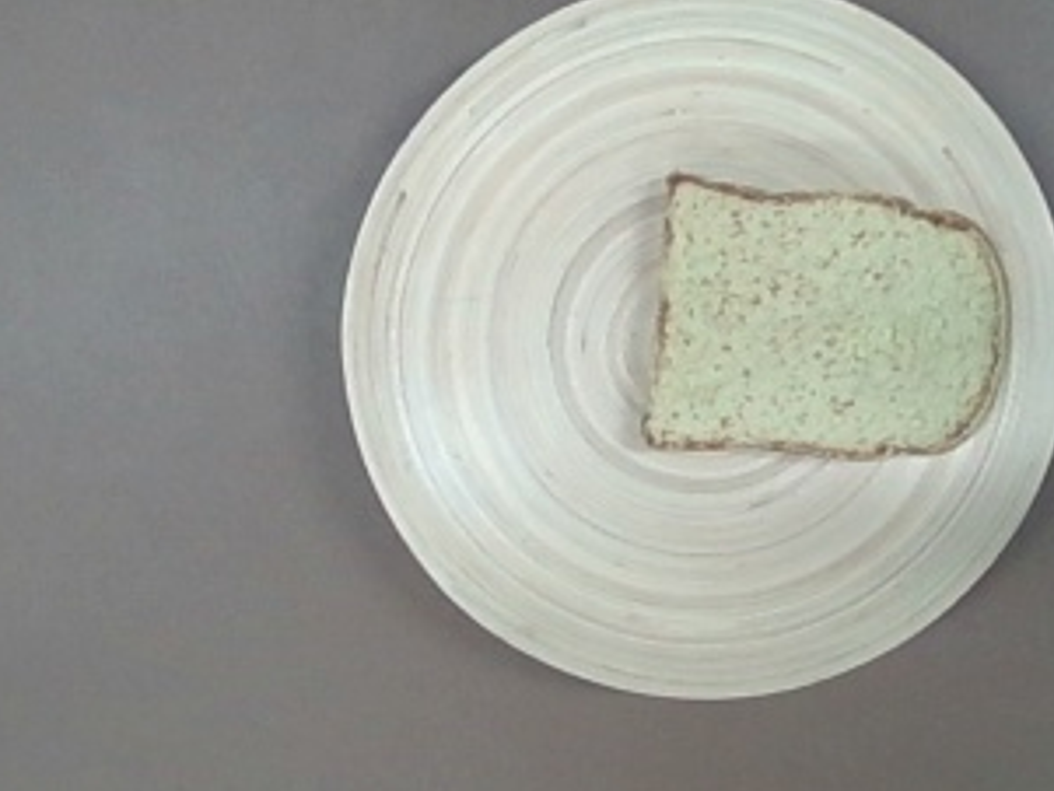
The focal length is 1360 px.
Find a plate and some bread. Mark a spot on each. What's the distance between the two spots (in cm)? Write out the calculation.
Plate: at (516, 351), depth ≈ 60.0 cm
Bread: at (824, 323), depth ≈ 57.2 cm
Offset across the image ≈ 13.1 cm
Depth offset = 60.0 - 57.2 = 2.8 cm
Distance = sqrt(offset across the image^2 + depth offset^2) = sqrt(13.1^2 + 2.8^2) = 13.4 cm
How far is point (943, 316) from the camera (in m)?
0.560
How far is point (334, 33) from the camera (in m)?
0.603
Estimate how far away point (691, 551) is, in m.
0.600
